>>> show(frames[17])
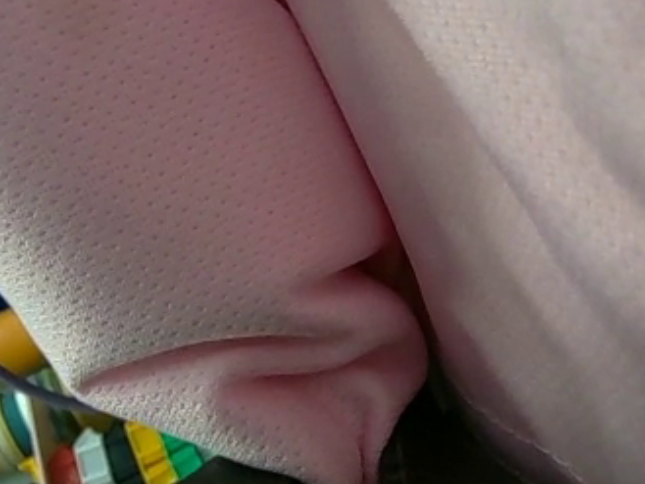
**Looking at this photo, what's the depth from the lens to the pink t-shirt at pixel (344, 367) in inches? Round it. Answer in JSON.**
{"estimate_in": 4}

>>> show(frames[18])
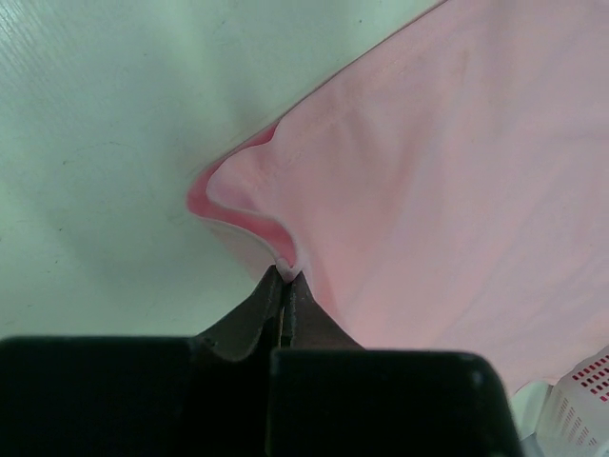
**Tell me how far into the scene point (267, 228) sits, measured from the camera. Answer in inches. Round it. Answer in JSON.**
{"estimate_in": 8}

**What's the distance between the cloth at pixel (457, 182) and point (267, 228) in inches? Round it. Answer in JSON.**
{"estimate_in": 5}

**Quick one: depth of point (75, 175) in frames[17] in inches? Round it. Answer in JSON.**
{"estimate_in": 4}

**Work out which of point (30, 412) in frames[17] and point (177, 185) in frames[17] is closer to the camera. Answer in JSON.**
{"estimate": "point (177, 185) in frames[17]"}

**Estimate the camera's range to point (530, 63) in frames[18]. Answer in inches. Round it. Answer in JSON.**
{"estimate_in": 9}

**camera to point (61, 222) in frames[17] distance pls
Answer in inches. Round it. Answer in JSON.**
{"estimate_in": 4}

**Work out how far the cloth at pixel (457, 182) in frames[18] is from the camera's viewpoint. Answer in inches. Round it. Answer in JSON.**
{"estimate_in": 10}

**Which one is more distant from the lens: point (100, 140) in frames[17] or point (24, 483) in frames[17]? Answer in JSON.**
{"estimate": "point (24, 483) in frames[17]"}

